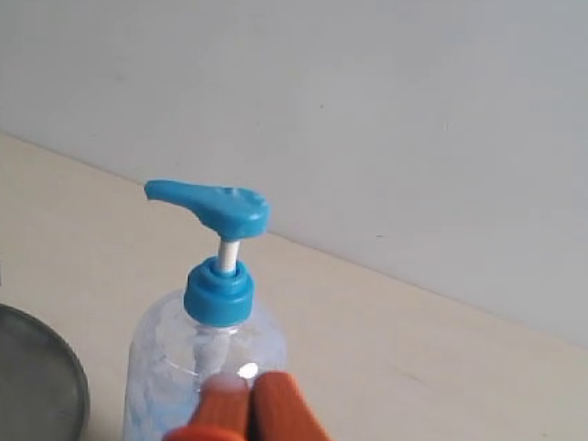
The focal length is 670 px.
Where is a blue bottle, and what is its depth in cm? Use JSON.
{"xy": [209, 329], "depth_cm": 34.5}
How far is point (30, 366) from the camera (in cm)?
55.3
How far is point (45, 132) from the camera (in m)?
0.850
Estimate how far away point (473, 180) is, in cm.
64.7
